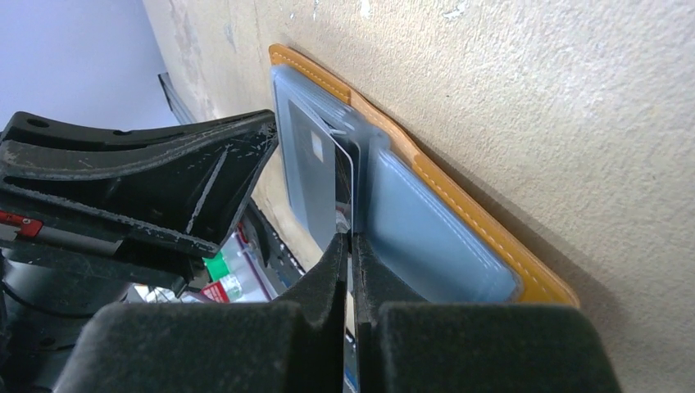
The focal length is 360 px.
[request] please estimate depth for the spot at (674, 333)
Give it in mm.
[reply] 73mm.
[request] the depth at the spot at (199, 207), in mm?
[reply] Approximately 189mm.
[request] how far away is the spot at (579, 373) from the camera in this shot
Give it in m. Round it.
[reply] The depth is 0.03m.
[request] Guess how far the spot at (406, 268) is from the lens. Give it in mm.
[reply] Estimated at 128mm.
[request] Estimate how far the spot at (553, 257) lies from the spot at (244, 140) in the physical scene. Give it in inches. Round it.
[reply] Somewhere around 6in.
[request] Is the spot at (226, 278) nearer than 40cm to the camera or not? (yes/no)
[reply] No
